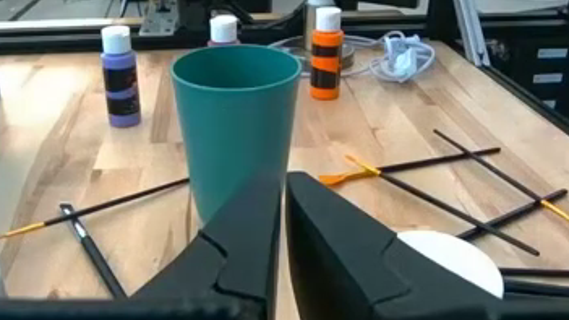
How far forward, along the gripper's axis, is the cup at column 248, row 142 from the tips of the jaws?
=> ~19.8 cm.
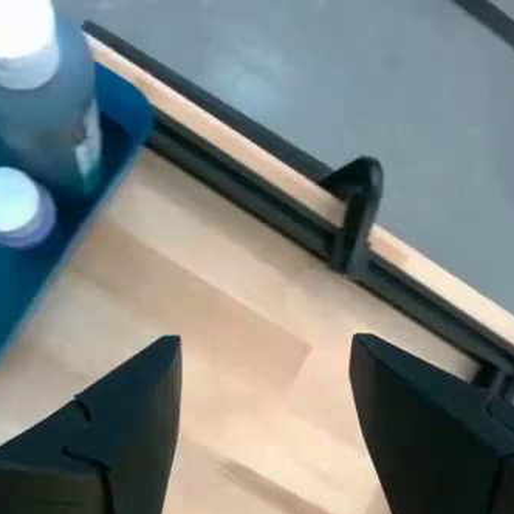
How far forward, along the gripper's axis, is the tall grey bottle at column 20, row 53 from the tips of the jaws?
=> ~7.0 cm.
